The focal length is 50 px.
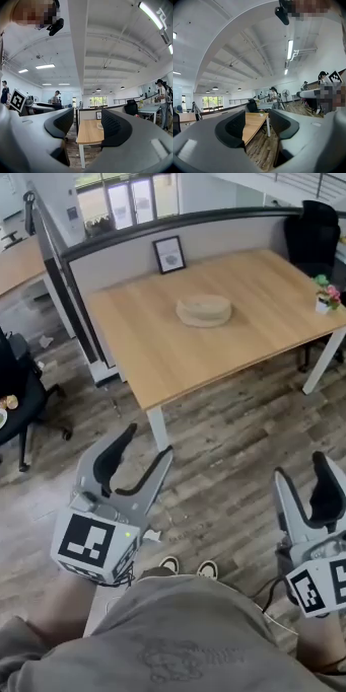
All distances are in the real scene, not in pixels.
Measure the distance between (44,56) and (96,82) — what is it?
6096 mm

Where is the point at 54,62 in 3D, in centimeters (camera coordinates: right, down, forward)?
(-221.9, -170.3, 303.3)

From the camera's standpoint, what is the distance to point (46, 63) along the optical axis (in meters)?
3.038

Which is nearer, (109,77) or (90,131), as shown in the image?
(90,131)

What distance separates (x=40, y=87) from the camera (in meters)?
5.558

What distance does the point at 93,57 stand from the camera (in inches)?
117.74

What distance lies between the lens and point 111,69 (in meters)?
4.122

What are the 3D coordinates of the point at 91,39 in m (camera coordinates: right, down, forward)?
(0.213, -2.069, 1.744)

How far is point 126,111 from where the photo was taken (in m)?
1.203

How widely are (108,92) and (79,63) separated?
23.831 ft

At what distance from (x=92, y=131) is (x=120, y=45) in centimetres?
344.1

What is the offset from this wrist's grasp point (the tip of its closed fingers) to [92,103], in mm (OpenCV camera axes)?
(824, 2375, 6779)

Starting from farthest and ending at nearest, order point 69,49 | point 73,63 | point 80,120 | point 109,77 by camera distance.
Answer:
point 109,77, point 73,63, point 69,49, point 80,120

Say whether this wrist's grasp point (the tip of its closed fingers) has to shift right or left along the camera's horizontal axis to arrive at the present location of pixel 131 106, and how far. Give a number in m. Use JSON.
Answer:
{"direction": "right", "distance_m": 1.415}

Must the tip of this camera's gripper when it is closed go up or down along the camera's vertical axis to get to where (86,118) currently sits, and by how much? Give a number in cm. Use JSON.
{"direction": "down", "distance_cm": 79.8}

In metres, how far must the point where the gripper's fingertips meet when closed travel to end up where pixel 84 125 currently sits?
1.062

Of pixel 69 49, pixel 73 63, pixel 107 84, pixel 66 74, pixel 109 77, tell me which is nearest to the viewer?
pixel 69 49

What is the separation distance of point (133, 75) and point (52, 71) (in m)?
8.633

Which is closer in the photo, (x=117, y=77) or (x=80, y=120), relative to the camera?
(x=80, y=120)

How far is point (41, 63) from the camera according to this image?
2801 millimetres

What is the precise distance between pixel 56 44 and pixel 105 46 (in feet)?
7.912

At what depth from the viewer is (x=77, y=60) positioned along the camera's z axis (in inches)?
45.24

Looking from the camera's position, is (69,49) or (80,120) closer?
(80,120)

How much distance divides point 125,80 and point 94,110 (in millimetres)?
7001

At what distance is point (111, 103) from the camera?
6.834 meters

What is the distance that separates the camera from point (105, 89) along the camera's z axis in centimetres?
749.2

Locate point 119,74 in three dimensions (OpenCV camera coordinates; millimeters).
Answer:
(3698, -1329, 5056)
